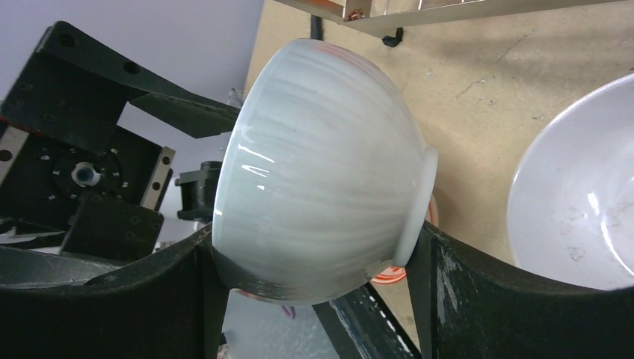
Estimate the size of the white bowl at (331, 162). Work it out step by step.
True size ~ 9.1 cm
Opposite edges: (291, 304), (361, 57)
Size in the image = sqrt((361 - 291)**2 + (304 - 57)**2) = 257 px
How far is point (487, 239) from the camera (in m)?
0.263
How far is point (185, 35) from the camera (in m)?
0.595
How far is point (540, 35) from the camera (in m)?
0.227
